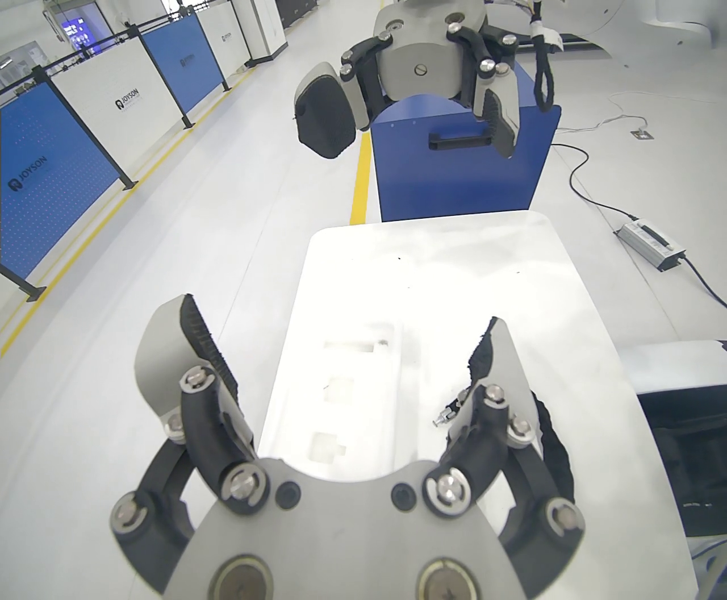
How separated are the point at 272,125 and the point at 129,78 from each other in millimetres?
1682

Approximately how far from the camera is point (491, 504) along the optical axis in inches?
13.74

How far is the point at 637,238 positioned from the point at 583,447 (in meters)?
1.45

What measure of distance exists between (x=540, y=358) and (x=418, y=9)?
49.3 centimetres

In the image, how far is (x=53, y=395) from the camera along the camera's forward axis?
1.38 metres

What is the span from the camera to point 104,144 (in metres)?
2.58

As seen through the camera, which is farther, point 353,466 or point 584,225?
point 584,225

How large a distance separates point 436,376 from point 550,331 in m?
0.22

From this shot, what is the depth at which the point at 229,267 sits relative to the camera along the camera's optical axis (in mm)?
1690

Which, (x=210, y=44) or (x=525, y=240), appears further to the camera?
(x=210, y=44)

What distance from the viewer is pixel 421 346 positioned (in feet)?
1.67

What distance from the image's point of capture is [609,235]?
1.31m

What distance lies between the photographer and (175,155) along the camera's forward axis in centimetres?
309.8

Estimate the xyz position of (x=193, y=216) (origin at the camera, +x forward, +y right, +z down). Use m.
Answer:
(2.150, -1.240, -0.712)

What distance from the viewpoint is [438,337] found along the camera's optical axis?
511 mm

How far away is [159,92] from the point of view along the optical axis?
3164 millimetres

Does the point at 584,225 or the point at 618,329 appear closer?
the point at 618,329

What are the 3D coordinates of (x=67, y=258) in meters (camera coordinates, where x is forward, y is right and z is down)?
(2.225, -2.453, -0.412)

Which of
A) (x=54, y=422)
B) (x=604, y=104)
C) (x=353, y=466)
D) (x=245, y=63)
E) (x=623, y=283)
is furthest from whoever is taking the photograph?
(x=245, y=63)

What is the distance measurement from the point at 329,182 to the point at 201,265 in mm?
1095

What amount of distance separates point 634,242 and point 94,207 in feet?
13.37

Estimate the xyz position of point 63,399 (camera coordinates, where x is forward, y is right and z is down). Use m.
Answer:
(1.357, -1.540, 0.507)

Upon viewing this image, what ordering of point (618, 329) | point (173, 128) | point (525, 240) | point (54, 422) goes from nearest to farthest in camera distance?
point (525, 240) < point (618, 329) < point (54, 422) < point (173, 128)
